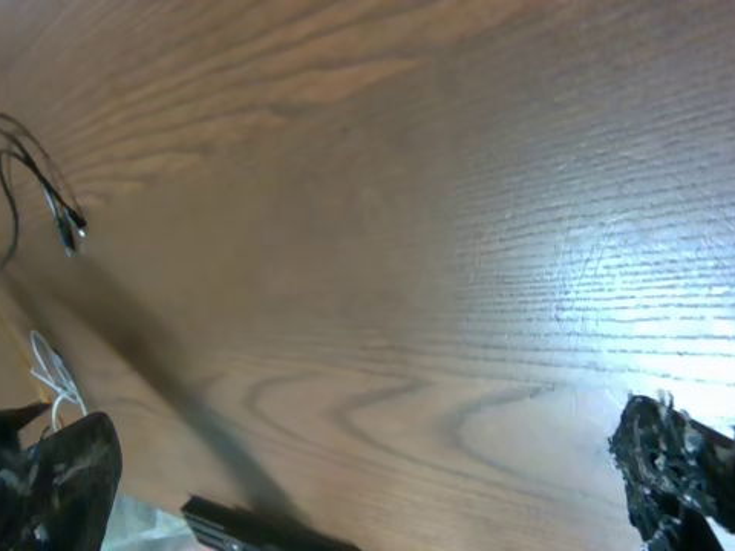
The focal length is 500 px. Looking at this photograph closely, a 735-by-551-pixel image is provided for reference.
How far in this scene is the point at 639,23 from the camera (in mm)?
182

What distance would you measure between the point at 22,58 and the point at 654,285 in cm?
51.4

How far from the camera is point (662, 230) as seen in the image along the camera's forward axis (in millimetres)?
207

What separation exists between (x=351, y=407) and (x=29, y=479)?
315 mm

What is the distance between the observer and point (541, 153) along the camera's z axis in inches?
8.68

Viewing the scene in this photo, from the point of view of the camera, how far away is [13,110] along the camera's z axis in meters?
0.47

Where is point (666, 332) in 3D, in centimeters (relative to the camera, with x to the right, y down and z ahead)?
(13.4, 2.6, 22.4)

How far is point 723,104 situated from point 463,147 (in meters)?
0.10

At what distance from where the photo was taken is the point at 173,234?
407 millimetres

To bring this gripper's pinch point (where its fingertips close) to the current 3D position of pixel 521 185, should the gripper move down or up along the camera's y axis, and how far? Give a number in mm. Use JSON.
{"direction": "up", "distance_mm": 76}

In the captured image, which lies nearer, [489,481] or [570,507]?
[570,507]

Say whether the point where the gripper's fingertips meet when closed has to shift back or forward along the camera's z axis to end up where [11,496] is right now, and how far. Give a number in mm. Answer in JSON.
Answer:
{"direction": "back", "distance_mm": 29}

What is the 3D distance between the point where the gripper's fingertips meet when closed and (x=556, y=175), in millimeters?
171

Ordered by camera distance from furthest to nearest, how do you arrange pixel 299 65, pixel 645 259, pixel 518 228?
1. pixel 299 65
2. pixel 518 228
3. pixel 645 259

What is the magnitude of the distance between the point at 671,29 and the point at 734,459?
6.45 inches

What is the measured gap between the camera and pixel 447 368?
30.4 centimetres

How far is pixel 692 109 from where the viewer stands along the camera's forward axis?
7.26 inches

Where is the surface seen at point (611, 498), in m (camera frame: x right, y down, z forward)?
(0.136, 0.124, 0.279)

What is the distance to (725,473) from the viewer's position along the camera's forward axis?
0.07 m

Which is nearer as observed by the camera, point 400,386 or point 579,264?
point 579,264

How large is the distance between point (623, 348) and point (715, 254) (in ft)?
0.20

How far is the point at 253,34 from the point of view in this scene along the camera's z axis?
10.92 inches

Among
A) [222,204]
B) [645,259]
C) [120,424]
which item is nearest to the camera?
[645,259]

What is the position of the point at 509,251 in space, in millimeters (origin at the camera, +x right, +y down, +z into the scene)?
(70, -12, 249)

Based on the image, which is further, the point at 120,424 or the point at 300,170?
the point at 120,424

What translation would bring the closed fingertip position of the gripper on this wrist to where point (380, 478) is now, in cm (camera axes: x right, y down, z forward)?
(1.3, 12.6, 29.7)

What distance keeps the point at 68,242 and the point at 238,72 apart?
340 mm
